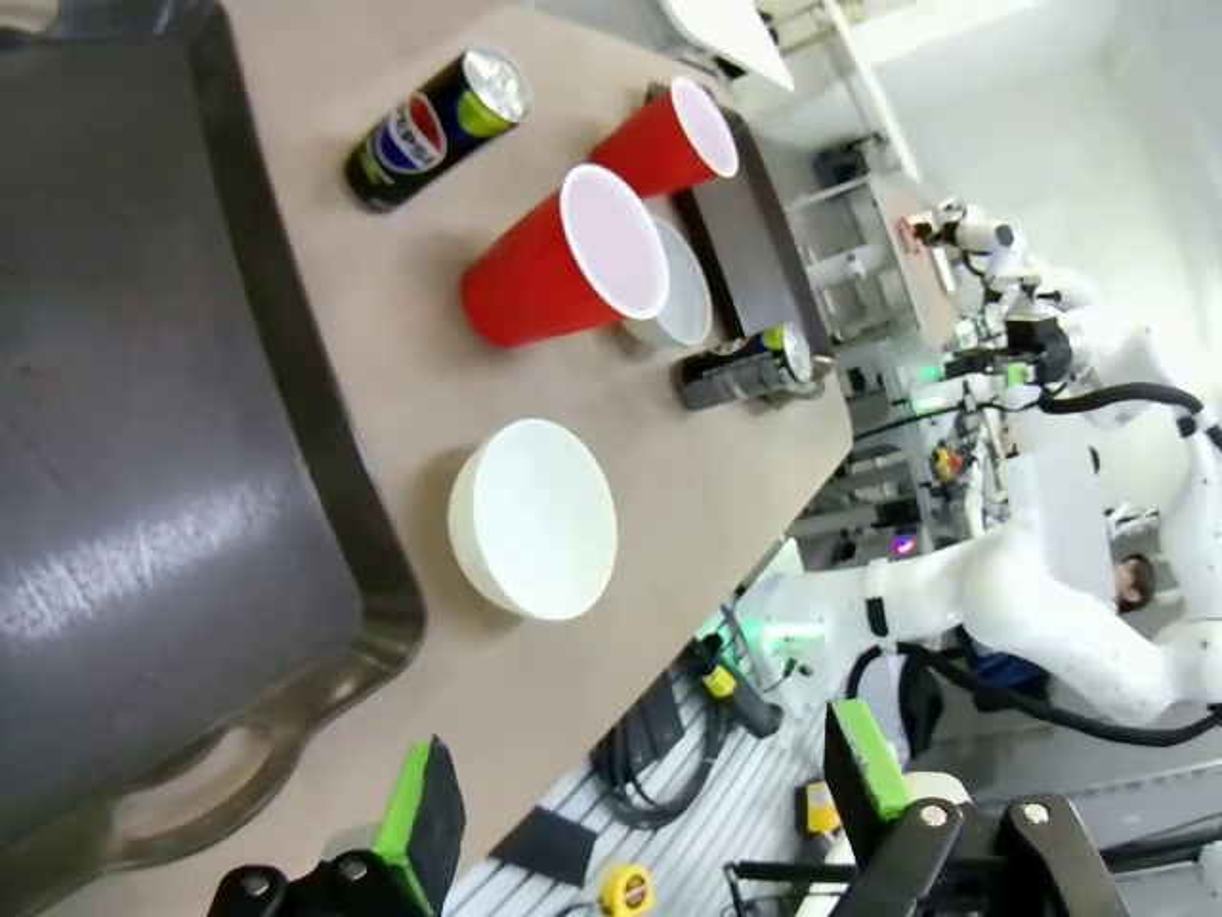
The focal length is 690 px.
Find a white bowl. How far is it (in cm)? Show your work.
Position in the image: (531, 511)
Endpoints: (532, 419), (532, 616)
Size in pixels = 616 − 419 = 197 px
Actual size ≈ 10.8 cm
Depth = focal length × actual size / size in pixels = 690 × 10.8 / 197 = 37.8 cm
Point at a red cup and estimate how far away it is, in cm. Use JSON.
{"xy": [579, 266], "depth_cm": 35.4}
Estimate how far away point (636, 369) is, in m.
0.57
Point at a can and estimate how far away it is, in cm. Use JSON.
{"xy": [478, 100], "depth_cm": 30.5}
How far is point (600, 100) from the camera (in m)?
0.63
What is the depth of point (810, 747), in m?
0.99
